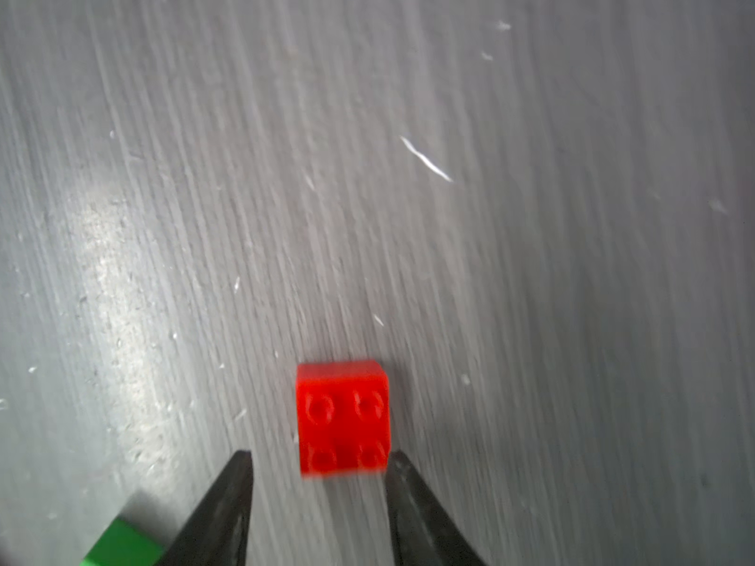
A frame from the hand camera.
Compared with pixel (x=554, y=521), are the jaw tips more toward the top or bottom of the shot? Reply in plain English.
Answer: The jaw tips are closer to the top edge than pixel (x=554, y=521).
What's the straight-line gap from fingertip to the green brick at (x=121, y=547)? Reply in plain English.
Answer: From the end effector fingertips to the green brick at (x=121, y=547) it is 88 millimeters.
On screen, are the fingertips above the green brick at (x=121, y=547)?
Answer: Yes.
